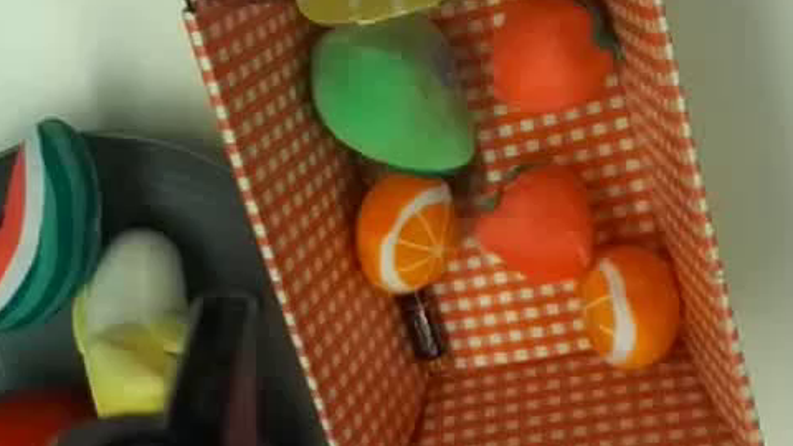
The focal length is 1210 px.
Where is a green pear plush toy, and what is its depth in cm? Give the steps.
Pixel: (390, 106)
Edges: (316, 111), (458, 89)
Apparent size = sqrt((458 - 316)^2 + (111 - 89)^2) = 144 px
True size: about 6.3 cm
Depth = focal length * true size / apparent size = 1210 * 6.3 / 144 = 52.9 cm
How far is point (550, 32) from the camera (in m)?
0.504
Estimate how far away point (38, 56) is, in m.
0.610
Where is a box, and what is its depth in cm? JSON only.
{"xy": [493, 436], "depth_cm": 57.2}
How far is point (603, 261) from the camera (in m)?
0.553
